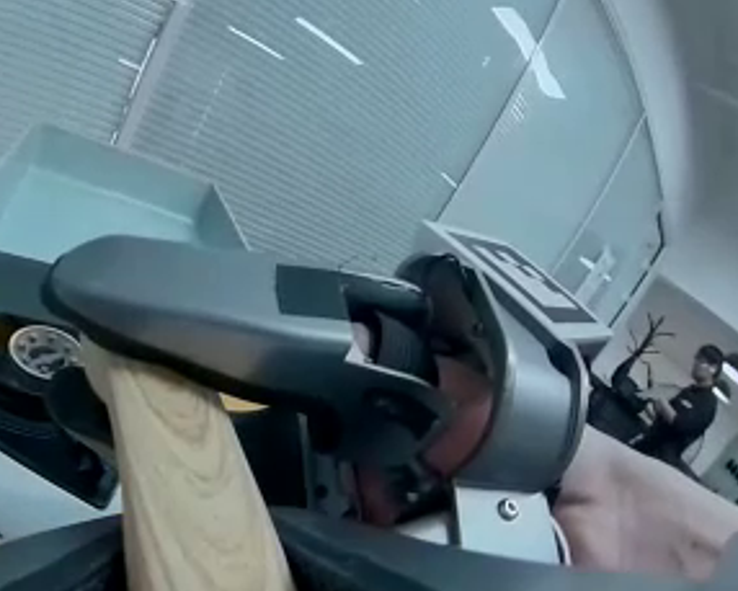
Is the separation between the light wooden handle at (x=181, y=494) and the camera under 5 in? True or false?

True

Farther one, point (x=205, y=3) or point (x=163, y=321)?

Point (x=205, y=3)

Guess how far point (x=256, y=96) is from the lens. [inches]

34.7 in

How far is point (x=437, y=161) from me, looking through this camera? [inches]

53.0 in

So how far away from us is point (x=246, y=114) in this picture? [inches]

35.0 in

